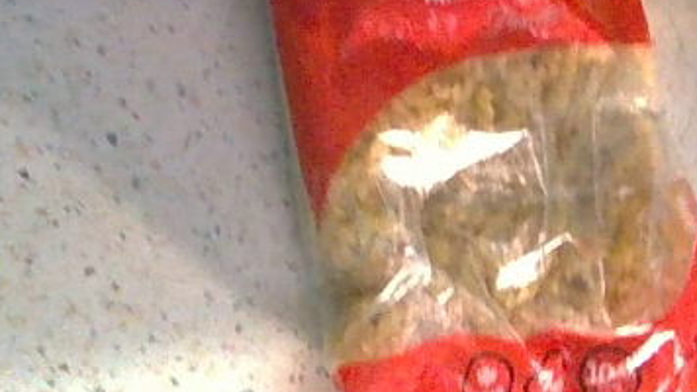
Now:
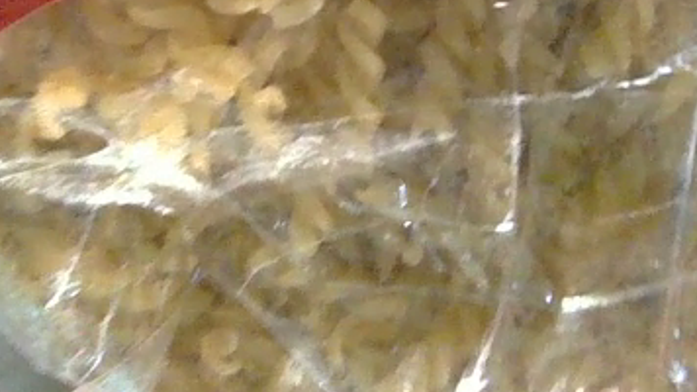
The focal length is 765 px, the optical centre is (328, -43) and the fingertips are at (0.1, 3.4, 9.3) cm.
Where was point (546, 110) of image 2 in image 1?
[548, 120]
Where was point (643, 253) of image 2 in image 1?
[585, 174]
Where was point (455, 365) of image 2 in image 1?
[537, 226]
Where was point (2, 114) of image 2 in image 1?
[379, 144]
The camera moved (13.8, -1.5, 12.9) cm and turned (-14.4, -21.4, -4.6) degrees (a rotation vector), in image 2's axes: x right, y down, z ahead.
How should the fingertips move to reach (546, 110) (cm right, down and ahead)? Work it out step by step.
In image 1: (548, 120)
Lens distortion: small
Corrected for the turn = (548, 120) rotated by (14.4, 21.4, 4.6) degrees = (893, -31)
Parallax in x = 893 - 546 = 347 px
Pixels from centre = 893 - 328 = 565 px
Depth = (focal length × move right - pixels from centre × move ahead) / parallax = (765 × 13.8 - 565 × 12.9) / 347 = (10557 - 7288.5) / 347 = 3268.5 / 347 = 9.4 cm
Right of the camera = (x - centre x) × depth / focal length = (546 - 328) × 9.4 / 765 = 2.7 cm
Down from the camera = (y - centre y) × depth / focal length = (110 - (-43)) × 9.4 / 765 = 1.9 cm
Offset = (right, down, depth) - fingertips = (2.7, 1.9, 9.4) - (0.1, 3.4, 9.3) = (2.6, -1.5, 0.1) cm
Between the fingers? maybe
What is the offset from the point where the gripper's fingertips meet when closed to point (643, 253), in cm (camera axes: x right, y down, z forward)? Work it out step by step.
In image 1: (585, 174)
Lens distortion: small
Corrected for the turn = (585, 174) rotated by (14.4, 21.4, 4.6) degrees = (930, 35)
Parallax in x = 930 - 643 = 287 px
Pixels from centre = 930 - 328 = 602 px
Depth = (focal length × move right - pixels from centre × move ahead) / parallax = (765 × 13.8 - 602 × 12.9) / 287 = (10557 - 7765.8) / 287 = 2791.2 / 287 = 9.7 cm
Right of the camera = (x - centre x) × depth / focal length = (643 - 328) × 9.7 / 765 = 4.0 cm
Down from the camera = (y - centre y) × depth / focal length = (253 - (-43)) × 9.7 / 765 = 3.8 cm
Offset = (right, down, depth) - fingertips = (4.0, 3.8, 9.7) - (0.1, 3.4, 9.3) = (3.9, 0.4, 0.4) cm
Between the fingers? maybe
